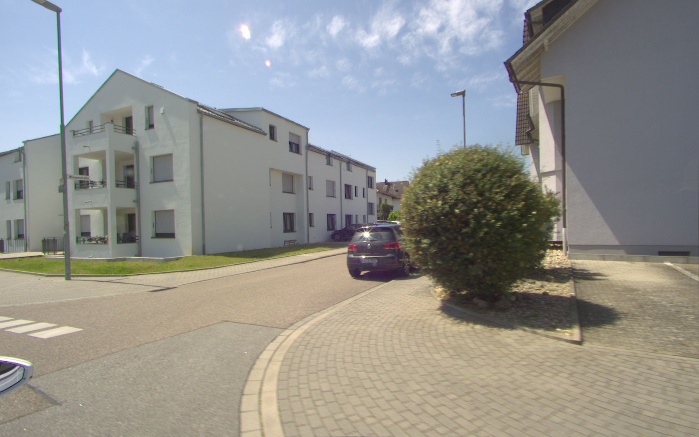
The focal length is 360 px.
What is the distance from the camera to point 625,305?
5.98 meters

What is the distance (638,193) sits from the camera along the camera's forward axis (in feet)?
37.1

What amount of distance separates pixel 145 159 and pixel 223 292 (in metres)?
15.0

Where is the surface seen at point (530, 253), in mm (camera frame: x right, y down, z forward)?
(2657, 401, 5252)

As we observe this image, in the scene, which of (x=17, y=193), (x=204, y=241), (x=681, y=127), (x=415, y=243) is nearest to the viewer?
(x=415, y=243)

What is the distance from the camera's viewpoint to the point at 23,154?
89.3 ft

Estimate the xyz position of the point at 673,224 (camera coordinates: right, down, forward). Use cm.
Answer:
(986, -1, 1090)

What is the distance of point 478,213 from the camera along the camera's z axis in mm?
5018

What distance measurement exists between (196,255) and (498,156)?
644 inches

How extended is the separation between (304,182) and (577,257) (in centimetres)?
1999

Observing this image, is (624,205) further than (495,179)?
Yes

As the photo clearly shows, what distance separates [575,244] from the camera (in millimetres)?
12250

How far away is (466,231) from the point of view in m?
5.16

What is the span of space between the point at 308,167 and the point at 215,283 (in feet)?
63.9

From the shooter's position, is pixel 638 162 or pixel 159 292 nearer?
pixel 159 292

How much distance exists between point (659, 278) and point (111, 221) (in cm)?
2221

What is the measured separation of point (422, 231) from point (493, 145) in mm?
1708

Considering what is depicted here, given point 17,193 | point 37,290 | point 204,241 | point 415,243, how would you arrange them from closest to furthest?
point 415,243, point 37,290, point 204,241, point 17,193

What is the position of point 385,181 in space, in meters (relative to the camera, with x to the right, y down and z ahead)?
(7.47, -8.75, 75.20)

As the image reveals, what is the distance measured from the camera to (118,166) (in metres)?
22.1

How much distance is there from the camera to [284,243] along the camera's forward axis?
86.7 ft

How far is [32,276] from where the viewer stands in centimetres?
1182

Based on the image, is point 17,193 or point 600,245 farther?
point 17,193
